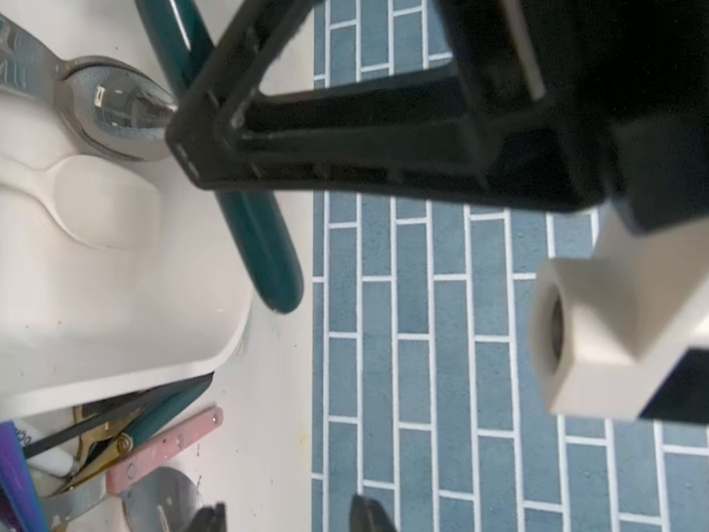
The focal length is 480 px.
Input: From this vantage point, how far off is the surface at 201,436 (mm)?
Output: 311 millimeters
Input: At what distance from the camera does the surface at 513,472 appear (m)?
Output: 0.542 meters
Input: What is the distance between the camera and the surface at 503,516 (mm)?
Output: 540 millimeters
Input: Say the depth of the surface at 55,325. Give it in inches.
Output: 7.4 inches
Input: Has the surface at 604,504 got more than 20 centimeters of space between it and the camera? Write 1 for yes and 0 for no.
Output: 1
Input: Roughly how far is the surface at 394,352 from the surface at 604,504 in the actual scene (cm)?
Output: 23.9 centimeters
